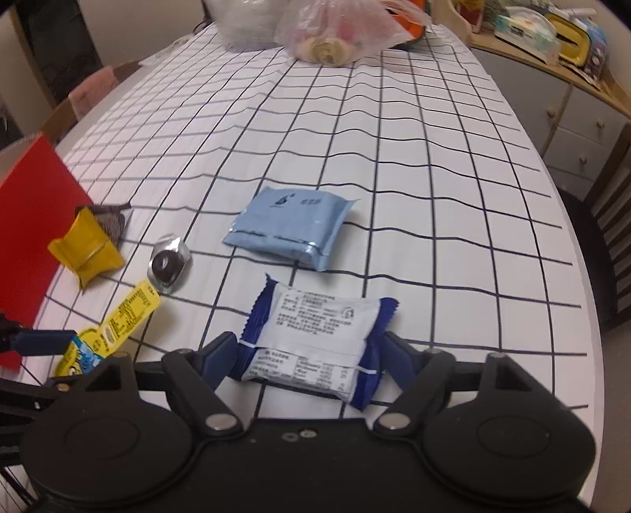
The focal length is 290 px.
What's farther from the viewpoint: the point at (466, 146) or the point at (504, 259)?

point at (466, 146)

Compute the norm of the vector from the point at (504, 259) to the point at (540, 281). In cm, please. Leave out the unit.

3.5

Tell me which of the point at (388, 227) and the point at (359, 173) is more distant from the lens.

point at (359, 173)

